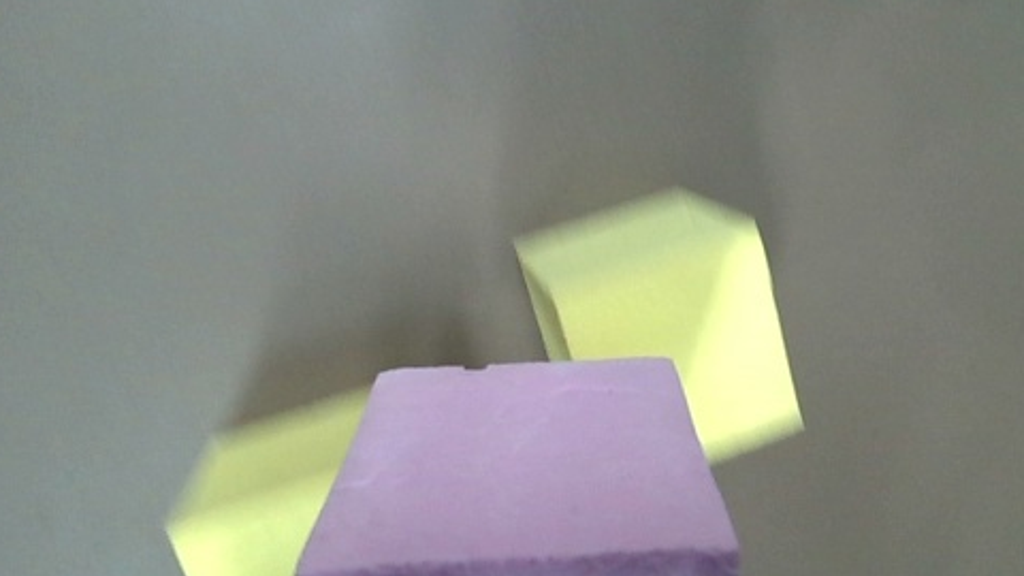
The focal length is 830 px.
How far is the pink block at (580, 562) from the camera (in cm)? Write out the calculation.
Real size ≈ 5.9 cm
Edge pixels: (299, 571), (736, 558)
Apparent size = √((736 − 299)² + (571 − 558)²) = 437 px
Depth = focal length × real size ÷ apparent size = 830 × 5.9 ÷ 437 = 11.2 cm
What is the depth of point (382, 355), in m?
0.271
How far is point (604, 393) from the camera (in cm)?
15.5
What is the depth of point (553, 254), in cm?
25.0
